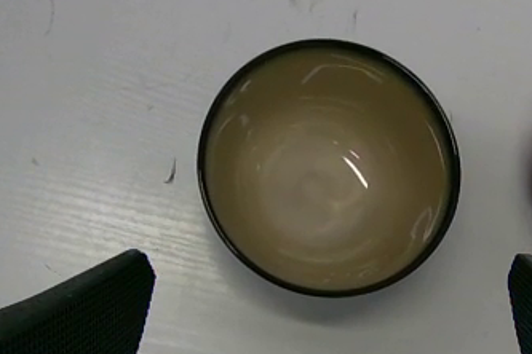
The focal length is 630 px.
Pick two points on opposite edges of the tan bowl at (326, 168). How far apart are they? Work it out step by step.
True span ≈ 12.3 cm
Edge pixels: (197, 169), (459, 169)
Span in the image = 459 − 197 = 262 px
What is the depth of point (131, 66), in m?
0.346
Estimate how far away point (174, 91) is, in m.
0.348
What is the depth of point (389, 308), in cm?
34.6
